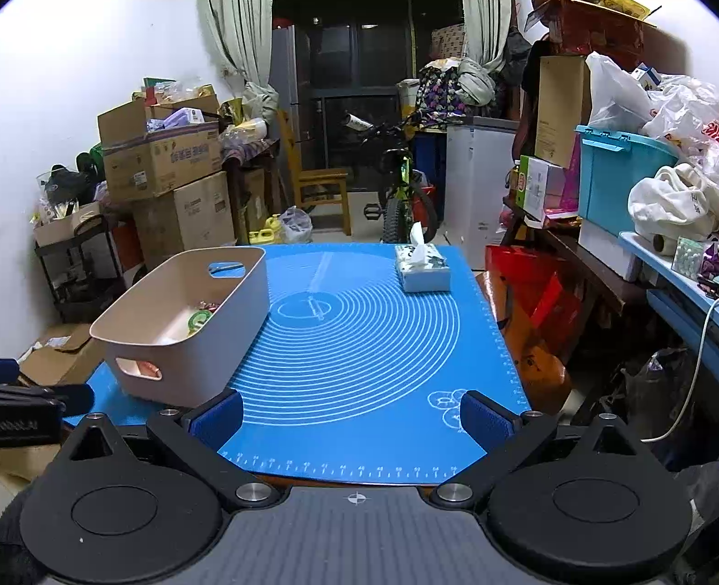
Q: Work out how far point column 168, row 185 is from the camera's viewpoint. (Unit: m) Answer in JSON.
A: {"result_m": 1.060}
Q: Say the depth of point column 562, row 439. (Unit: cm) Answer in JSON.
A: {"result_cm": 7.5}
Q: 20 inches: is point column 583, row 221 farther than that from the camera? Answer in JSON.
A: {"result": true}
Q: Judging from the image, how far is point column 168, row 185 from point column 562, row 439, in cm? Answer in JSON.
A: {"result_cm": 131.1}
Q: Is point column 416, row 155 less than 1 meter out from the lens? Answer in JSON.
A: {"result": false}
